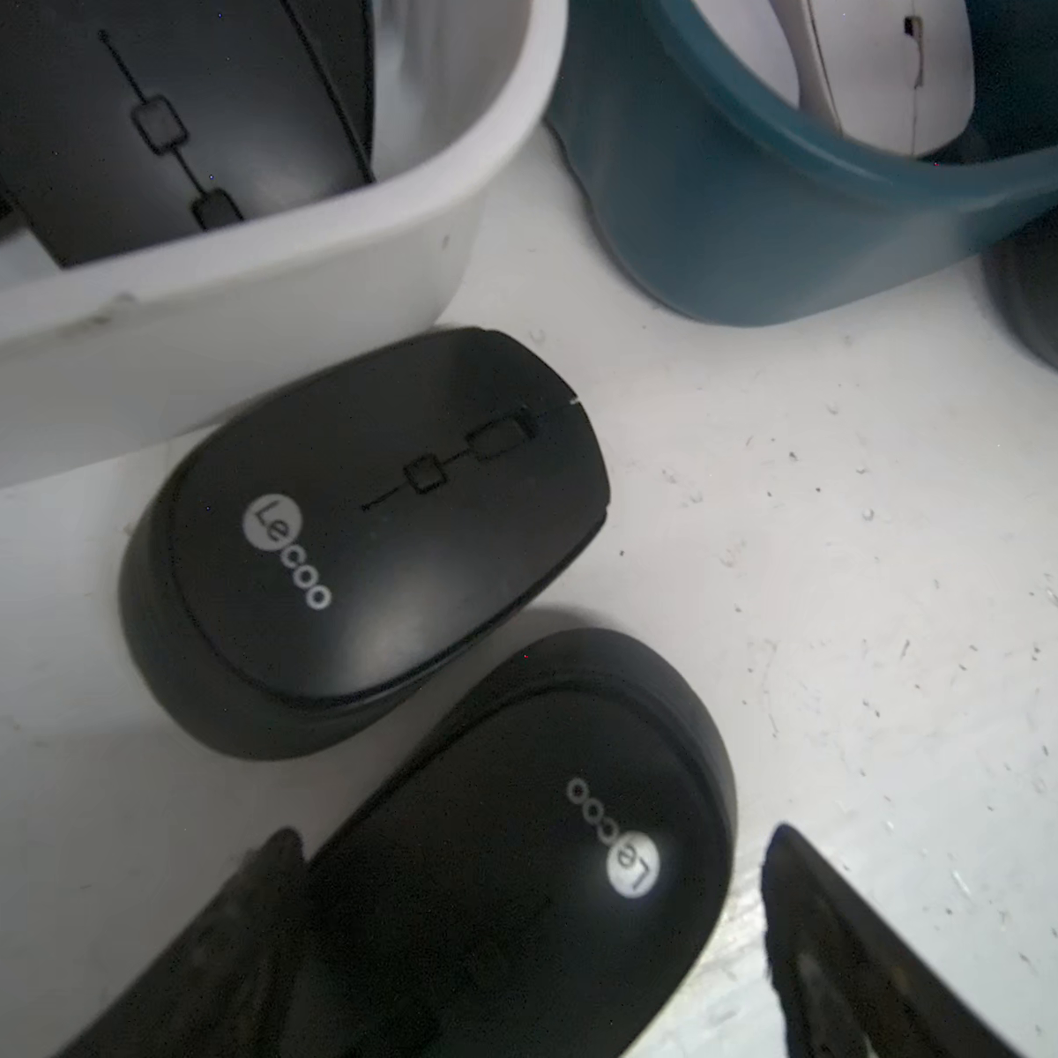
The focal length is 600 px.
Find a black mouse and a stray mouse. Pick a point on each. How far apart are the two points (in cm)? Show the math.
Black mouse: at (397, 497), depth ≈ 10.5 cm
Stray mouse: at (520, 887), depth ≈ 9.7 cm
Difference in the image plane ≈ 6.4 cm
Depth difference = 10.5 - 9.7 = 0.8 cm
Distance = √(difference in the image plane² + depth difference²) = √(6.4² + 0.8²) = 6.4 cm
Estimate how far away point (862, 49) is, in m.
0.164
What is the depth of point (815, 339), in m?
0.169
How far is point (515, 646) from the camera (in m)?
0.132
